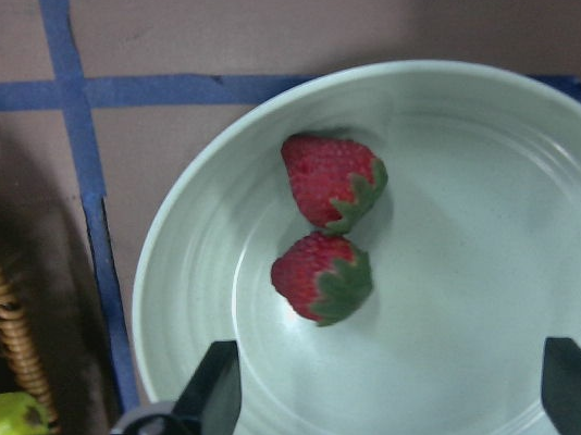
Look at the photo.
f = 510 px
TCP aim correction toward the plate at (517, 228) (cm; count right and up as positive)	+4.9, +3.1
remaining stroke from the gripper tips to the plate at (517, 228) (cm)	3.8
